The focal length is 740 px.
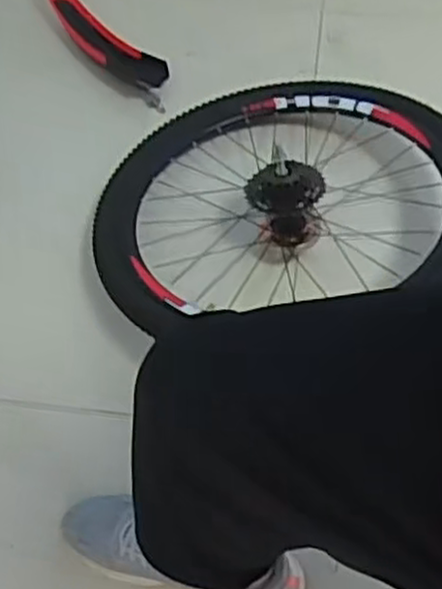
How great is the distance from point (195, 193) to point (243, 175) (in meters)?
0.07

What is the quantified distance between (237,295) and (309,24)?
0.56 meters

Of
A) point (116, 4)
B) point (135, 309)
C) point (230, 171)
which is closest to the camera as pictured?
point (135, 309)

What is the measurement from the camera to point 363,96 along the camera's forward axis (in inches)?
43.63

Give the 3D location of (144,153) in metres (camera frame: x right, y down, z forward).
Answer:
(-0.109, -0.199, 1.091)

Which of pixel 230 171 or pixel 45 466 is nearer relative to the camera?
pixel 45 466

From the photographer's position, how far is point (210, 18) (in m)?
1.27

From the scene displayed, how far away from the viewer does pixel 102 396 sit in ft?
3.11

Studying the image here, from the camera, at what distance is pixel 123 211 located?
3.379ft

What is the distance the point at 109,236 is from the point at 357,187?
0.34 metres

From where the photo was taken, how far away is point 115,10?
3.996 ft

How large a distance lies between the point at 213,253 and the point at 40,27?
1.529 ft

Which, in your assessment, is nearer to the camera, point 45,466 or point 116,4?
point 45,466

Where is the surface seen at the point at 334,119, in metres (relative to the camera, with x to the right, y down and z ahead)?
(0.171, -0.261, 1.155)

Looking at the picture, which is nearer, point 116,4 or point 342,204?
point 342,204

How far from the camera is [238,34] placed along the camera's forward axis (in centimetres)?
129.2

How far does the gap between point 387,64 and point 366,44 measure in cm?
4.8

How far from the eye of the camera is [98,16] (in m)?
1.23

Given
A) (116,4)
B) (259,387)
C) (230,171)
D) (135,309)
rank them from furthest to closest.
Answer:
(116,4) → (230,171) → (135,309) → (259,387)

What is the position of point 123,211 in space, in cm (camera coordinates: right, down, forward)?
(-13.3, -11.1, 103.0)

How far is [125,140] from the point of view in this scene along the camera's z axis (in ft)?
3.78

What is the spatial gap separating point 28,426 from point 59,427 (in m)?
0.04

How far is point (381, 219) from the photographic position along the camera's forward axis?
98.0 centimetres
